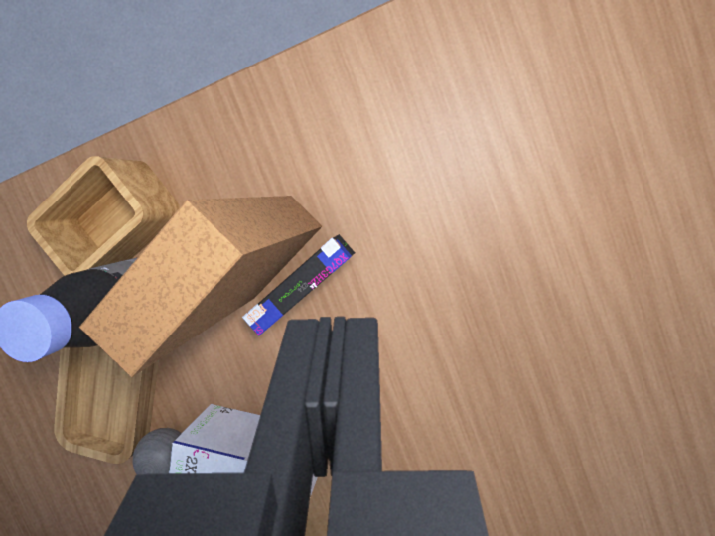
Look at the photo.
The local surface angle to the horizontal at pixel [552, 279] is 0 deg.
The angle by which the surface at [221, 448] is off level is 90 deg.
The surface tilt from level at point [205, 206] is 90 deg.
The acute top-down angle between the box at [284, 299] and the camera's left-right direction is 41 deg.
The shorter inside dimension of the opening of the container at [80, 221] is 40 mm.
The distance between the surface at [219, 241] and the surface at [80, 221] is 222 mm.
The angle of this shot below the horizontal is 78 deg.
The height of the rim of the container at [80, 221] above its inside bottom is 41 mm.
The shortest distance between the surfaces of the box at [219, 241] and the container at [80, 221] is 50 mm.
